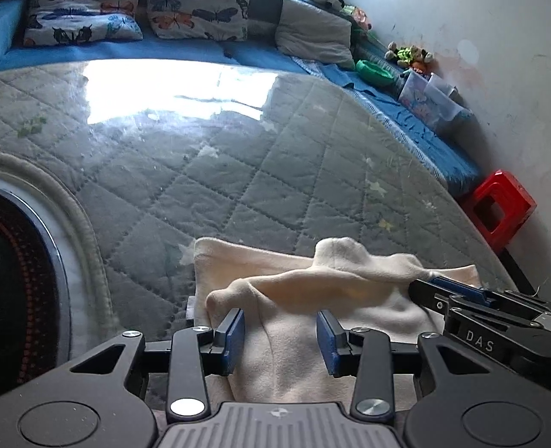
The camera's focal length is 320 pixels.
Query: how far is it point (159, 140) to point (376, 25)
Measure in m.
Result: 2.65
Query: Give me the depth of point (425, 136). Measure in m.
Result: 1.58
Query: Checking: how far is point (513, 268) from my camera right now? Measure in m.
Result: 1.54
Query: How much more remote from the camera is point (395, 43) than point (462, 241)? Measure in m.
Result: 1.65
Query: Which is closer: point (159, 140), point (376, 25)?
Result: point (159, 140)
Query: Need depth of point (272, 7) from the camera. Measure in m.
Result: 1.73
